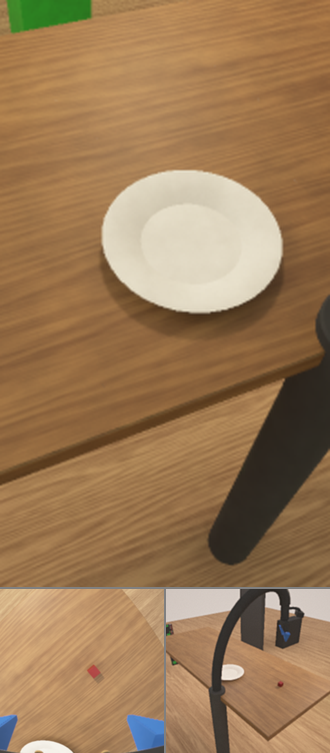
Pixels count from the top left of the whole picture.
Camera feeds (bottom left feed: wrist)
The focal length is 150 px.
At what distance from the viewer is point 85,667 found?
1.247ft

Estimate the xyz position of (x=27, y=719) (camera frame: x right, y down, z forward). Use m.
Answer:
(-0.155, 0.143, 0.395)

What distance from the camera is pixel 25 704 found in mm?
386

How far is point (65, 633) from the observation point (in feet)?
1.185

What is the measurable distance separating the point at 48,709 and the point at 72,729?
0.093 meters

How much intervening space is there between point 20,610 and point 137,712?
1.445ft

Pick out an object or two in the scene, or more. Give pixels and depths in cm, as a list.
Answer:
- block [93,671]: 36.0 cm

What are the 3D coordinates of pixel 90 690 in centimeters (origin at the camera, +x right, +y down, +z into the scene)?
(2.2, 5.3, 39.2)

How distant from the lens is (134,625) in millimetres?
370

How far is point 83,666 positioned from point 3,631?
9.23 inches

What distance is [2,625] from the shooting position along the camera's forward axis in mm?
343

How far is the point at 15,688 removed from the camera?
376mm

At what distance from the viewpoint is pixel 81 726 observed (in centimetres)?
41.0

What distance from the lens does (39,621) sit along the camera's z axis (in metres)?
0.350
